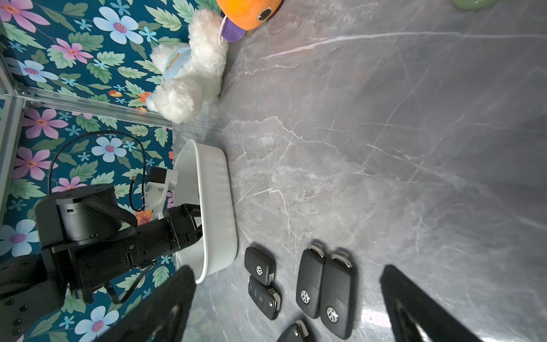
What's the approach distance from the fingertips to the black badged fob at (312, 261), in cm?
8.4 cm
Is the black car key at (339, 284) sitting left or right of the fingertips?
right
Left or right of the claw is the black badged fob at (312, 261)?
right
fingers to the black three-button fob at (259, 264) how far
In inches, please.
7.8 in
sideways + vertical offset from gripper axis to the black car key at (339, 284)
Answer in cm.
5.7 cm right and 9.2 cm down
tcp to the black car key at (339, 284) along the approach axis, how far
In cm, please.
5.9 cm
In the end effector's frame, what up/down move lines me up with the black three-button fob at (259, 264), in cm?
15.1 cm down
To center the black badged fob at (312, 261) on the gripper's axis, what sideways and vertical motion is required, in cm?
3.5 cm right and 9.4 cm down
